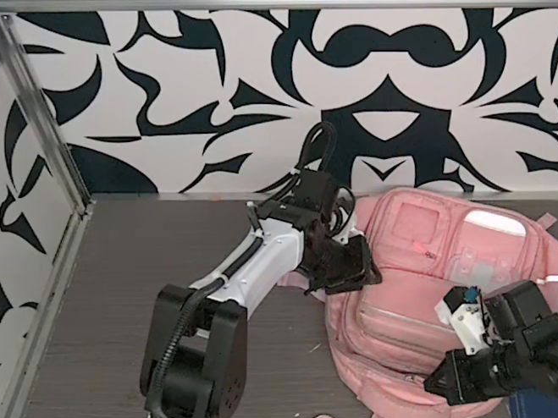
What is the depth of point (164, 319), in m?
0.638
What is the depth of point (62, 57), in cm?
104.5
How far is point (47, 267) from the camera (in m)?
1.193
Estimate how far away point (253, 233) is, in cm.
76.3
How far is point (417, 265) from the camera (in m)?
1.080
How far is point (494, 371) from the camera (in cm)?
76.2
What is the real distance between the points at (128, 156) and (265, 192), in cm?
26.6
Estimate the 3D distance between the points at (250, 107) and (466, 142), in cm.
40.1
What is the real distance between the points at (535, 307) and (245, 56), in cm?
64.6
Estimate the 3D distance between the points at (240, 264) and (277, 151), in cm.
53.7
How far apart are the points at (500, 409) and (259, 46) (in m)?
0.687
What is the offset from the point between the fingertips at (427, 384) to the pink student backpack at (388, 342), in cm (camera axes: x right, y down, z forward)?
-4.8, -4.6, 9.8
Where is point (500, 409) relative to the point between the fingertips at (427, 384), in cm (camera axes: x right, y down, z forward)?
11.9, 5.3, 8.1
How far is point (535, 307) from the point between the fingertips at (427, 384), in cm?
22.8
